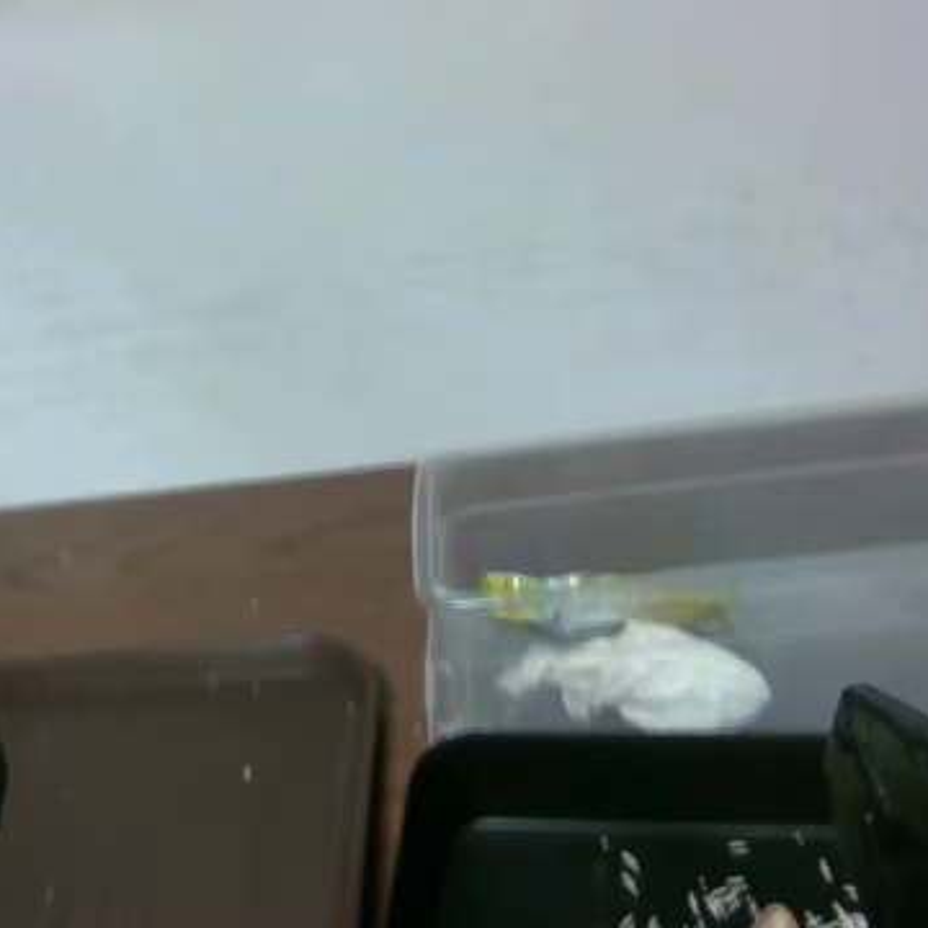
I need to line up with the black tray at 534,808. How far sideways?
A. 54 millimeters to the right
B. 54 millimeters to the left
A
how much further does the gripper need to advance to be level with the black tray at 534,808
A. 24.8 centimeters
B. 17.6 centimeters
B
